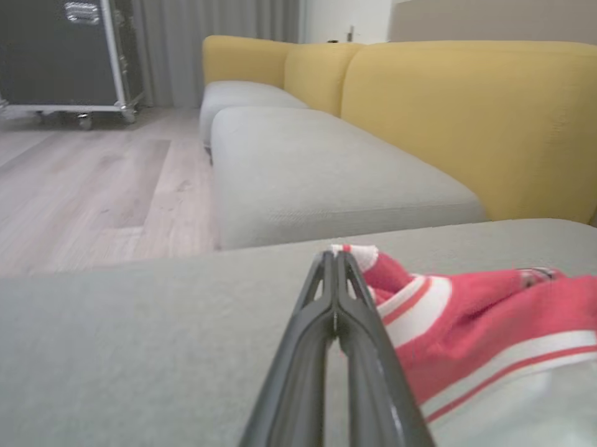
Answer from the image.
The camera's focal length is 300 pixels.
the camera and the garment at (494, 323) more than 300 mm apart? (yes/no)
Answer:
No
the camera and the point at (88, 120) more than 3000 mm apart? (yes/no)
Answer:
No
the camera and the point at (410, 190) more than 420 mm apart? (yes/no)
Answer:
Yes
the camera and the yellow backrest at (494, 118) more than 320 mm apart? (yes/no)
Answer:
Yes
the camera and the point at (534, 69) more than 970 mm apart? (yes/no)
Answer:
No
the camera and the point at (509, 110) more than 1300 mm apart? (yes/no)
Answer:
No
